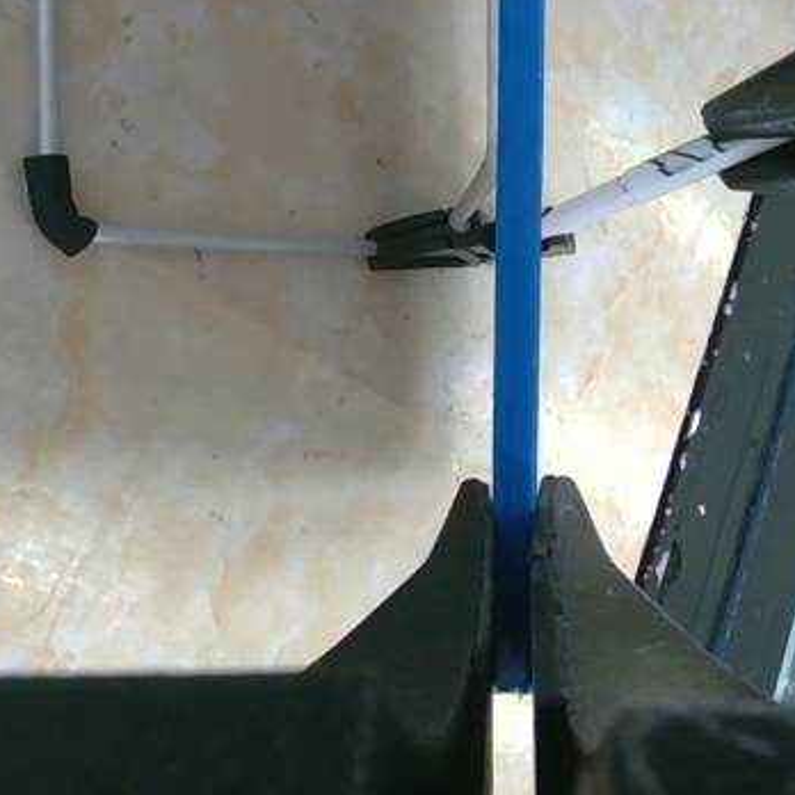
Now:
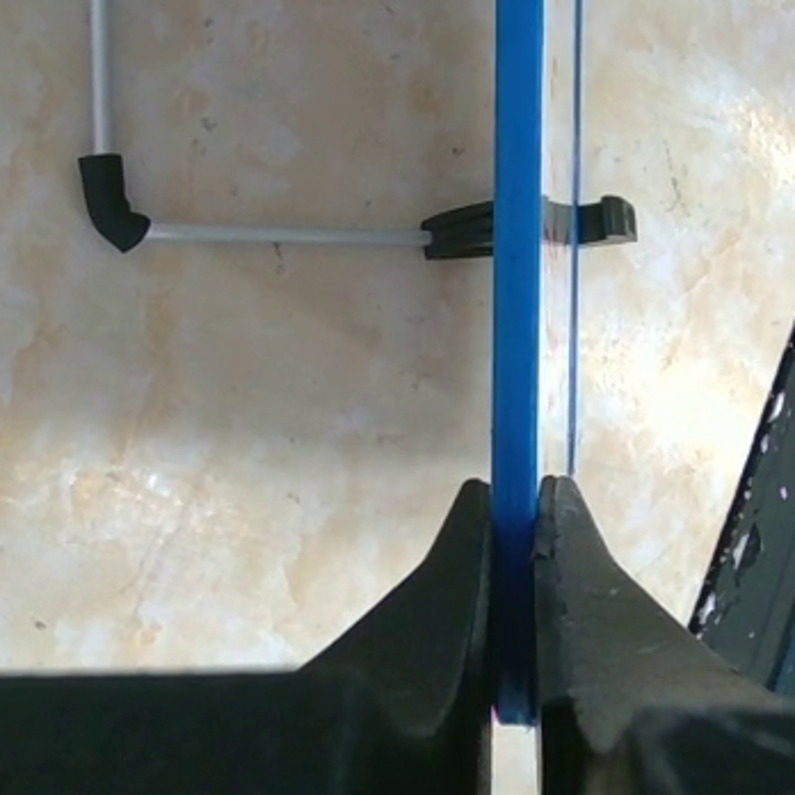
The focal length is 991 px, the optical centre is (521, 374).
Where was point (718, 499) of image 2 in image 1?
[640, 516]
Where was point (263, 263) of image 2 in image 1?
[184, 271]
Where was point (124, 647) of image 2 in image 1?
hidden
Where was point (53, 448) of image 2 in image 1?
out of view
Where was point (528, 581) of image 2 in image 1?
on the gripper
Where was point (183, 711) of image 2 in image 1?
on the gripper
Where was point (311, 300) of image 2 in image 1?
[234, 310]
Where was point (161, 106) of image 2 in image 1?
[77, 104]
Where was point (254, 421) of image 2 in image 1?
[175, 435]
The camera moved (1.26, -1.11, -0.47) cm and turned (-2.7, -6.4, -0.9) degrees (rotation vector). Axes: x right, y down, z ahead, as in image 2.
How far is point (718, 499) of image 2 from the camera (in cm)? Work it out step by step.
In image 1: (640, 516)
Lens distortion: small
Without the rotation = (640, 516) rotated by (2.7, 6.4, 0.9) degrees = (751, 474)
Shift in x = 751 - 718 = 33 px
Pixels from centre = 751 - 521 = 230 px
Depth = (focal length * move right - pixels from centre * move ahead) / shift = (991 * 1.26 - 230 * (-0.47)) / 33 = (1248.66 - (-108.1)) / 33 = 1356.76 / 33 = 41.1 cm
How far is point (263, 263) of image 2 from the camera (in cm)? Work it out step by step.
In image 1: (184, 271)
Lens distortion: small
Without the rotation = (184, 271) rotated by (2.7, 6.4, 0.9) degrees = (304, 223)
Shift in x = 304 - 263 = 41 px
Pixels from centre = 304 - 521 = -217 px
Depth = (focal length * move right - pixels from centre * move ahead) / shift = (991 * 1.26 - (-217) * (-0.47)) / 41 = (1248.66 - 101.99) / 41 = 1146.67 / 41 = 28.0 cm
